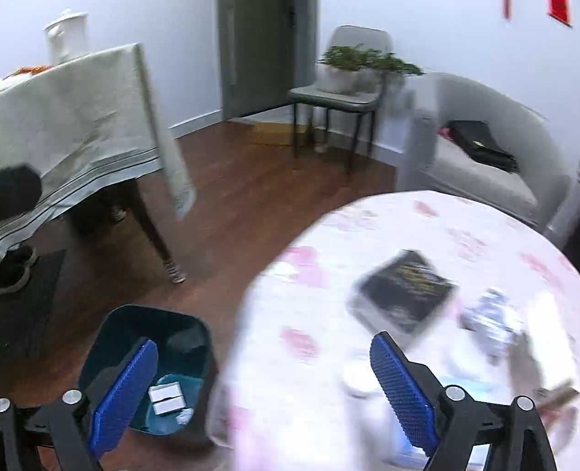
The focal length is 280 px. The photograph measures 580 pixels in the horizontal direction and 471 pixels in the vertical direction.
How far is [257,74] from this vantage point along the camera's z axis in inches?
88.41

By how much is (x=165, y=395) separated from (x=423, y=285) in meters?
0.612

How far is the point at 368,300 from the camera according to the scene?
0.596ft

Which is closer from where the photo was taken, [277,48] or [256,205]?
[256,205]

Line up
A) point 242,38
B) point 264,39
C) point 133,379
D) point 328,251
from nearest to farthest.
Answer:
point 133,379 → point 328,251 → point 242,38 → point 264,39

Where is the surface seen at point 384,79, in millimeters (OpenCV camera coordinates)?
(512, -826, 1270)

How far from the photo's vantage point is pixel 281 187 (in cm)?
135.3

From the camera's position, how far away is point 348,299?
20.7 centimetres

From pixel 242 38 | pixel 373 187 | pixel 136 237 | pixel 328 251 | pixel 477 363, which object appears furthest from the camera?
pixel 242 38

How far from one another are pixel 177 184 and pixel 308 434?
0.589 meters

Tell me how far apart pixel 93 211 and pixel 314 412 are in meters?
1.248

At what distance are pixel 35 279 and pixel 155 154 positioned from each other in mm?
891

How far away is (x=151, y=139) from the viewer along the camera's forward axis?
50.8cm

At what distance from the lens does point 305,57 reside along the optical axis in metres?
2.622

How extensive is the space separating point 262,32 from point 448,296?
2639 mm

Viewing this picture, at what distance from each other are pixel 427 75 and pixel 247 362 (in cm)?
134.8

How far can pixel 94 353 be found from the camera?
0.380 m

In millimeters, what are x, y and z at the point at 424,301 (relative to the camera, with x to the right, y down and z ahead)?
(95, 44, 177)

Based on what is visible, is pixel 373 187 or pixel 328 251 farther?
pixel 373 187

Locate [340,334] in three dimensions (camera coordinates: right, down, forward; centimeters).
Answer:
(3.6, 6.7, 18.4)

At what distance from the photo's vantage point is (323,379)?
0.516 ft

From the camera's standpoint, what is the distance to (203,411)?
36.5 centimetres

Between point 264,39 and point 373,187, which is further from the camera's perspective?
point 264,39
